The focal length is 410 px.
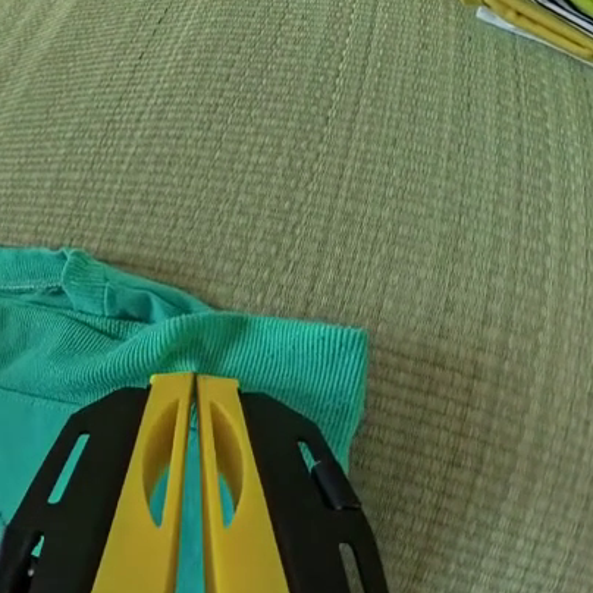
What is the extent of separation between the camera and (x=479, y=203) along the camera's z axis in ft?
0.791

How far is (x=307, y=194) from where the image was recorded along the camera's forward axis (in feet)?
0.814

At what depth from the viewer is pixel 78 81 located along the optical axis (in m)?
0.304

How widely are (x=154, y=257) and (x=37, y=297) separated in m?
0.086

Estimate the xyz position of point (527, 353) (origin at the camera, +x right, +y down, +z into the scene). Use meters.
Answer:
(0.129, 0.024, 0.212)

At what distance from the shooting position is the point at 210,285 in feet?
0.767

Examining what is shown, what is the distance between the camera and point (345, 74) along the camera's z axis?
277mm

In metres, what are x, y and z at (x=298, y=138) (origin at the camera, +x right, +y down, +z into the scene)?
(0.005, -0.101, 0.261)

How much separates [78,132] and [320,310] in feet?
0.768

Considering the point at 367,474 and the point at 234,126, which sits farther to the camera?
the point at 234,126

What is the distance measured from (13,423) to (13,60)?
0.377 meters

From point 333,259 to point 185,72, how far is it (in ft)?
0.616

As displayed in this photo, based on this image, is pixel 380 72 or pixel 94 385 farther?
pixel 380 72

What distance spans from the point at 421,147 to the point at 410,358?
0.133 meters

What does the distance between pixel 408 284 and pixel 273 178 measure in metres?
0.101

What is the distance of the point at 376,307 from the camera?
8.82 inches

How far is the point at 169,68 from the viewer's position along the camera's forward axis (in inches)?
11.53

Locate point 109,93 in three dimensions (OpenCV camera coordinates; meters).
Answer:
(-0.138, -0.172, 0.293)

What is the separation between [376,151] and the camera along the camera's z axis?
0.255m

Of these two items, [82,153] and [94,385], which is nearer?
[94,385]

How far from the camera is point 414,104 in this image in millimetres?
266
